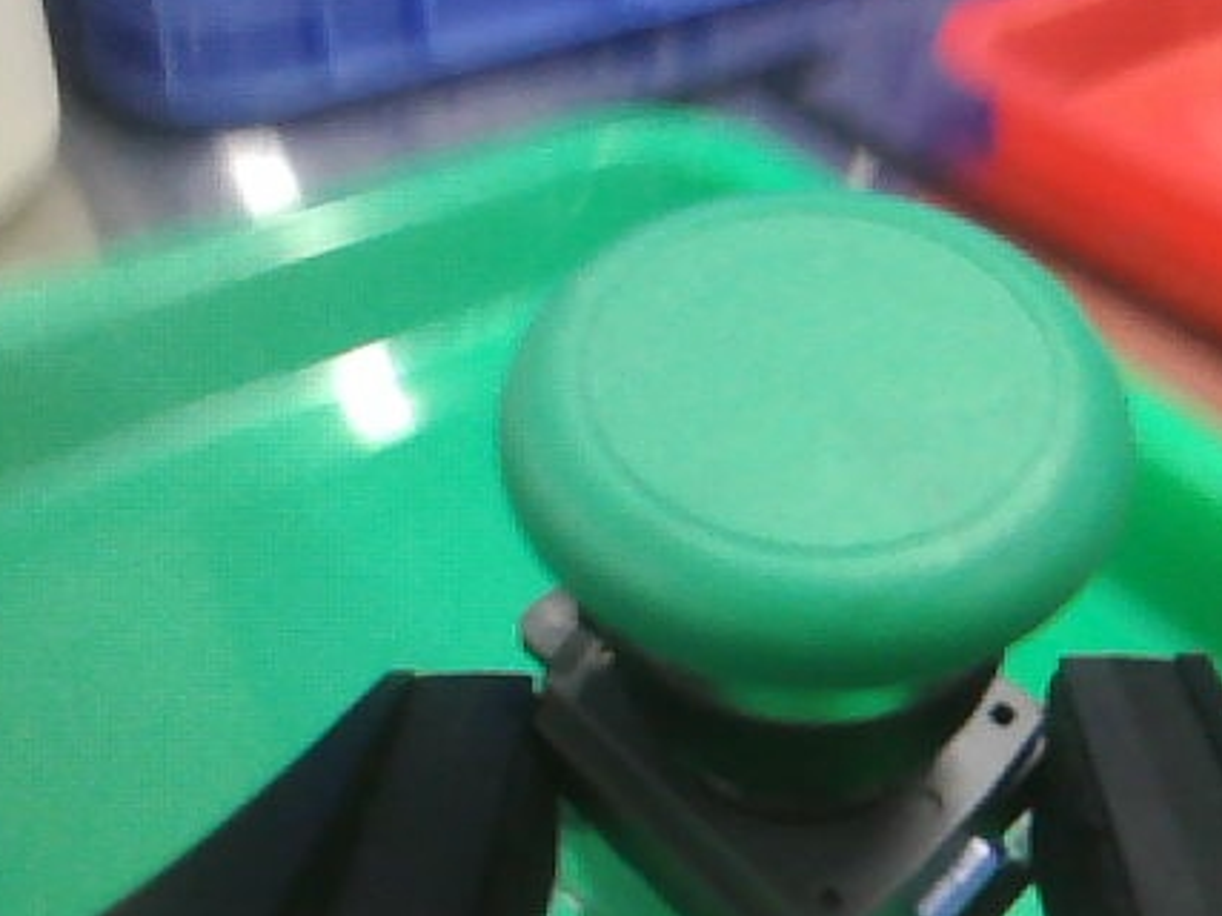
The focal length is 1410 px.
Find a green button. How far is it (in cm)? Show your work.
Location: (817, 436)
Opposite edges: (540, 546), (1095, 339)
Size in pixels = √((1095 − 540)² + (546 − 339)²) = 592 px
Actual size ≈ 3.7 cm
Depth = focal length × actual size / size in pixels = 1410 × 3.7 / 592 = 8.8 cm
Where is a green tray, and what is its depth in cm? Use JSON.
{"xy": [207, 490], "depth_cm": 26.8}
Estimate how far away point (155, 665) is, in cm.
23.7
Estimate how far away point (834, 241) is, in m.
0.097
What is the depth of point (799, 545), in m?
0.079
